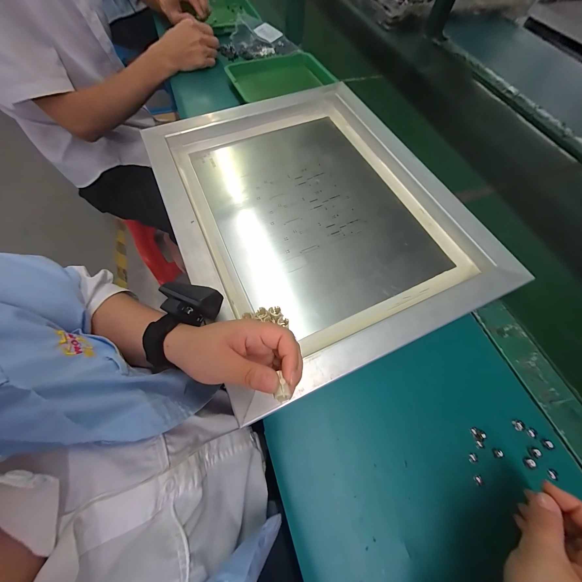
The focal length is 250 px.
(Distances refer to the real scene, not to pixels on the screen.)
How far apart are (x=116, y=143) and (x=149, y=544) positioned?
0.871 metres

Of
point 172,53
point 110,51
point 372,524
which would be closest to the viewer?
point 372,524

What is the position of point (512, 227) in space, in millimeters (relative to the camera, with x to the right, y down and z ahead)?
(381, -109, 431)

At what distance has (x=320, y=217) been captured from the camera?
1.316ft

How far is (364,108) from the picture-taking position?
48.6 centimetres

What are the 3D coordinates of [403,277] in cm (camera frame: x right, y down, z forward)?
(16.1, -2.0, 35.9)

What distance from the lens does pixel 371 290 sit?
34.8cm

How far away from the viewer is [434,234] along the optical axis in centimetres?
38.9

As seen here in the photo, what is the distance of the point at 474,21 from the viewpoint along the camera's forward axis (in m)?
0.782

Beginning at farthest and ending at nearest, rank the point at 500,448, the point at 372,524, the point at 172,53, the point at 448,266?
the point at 172,53 > the point at 448,266 > the point at 500,448 > the point at 372,524

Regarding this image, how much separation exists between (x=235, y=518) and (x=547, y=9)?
2.744 m

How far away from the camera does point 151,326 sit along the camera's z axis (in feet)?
0.834

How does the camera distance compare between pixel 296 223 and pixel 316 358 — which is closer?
pixel 316 358

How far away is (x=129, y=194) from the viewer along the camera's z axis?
0.712 metres

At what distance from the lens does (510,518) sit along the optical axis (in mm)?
239

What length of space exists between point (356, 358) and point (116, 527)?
0.239 metres

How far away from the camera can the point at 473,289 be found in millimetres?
321

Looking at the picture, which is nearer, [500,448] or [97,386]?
[97,386]

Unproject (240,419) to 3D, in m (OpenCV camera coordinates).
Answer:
(-0.052, 0.131, 0.255)

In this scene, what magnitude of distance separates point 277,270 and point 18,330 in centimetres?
25.9

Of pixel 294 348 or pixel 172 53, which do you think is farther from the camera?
pixel 172 53

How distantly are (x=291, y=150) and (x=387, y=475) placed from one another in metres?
0.492

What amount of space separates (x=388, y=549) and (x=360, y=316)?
0.751 ft
